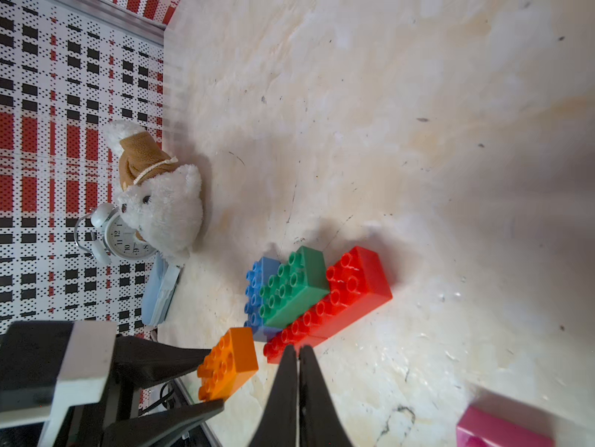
Input: To get to the green brick at (297, 287), what vertical direction in the photo does the orange lego brick at (230, 365) need to move in?
Output: Up.
Input: Does the width of the orange lego brick at (230, 365) exceed 2 centimetres? True or false?
Output: True.
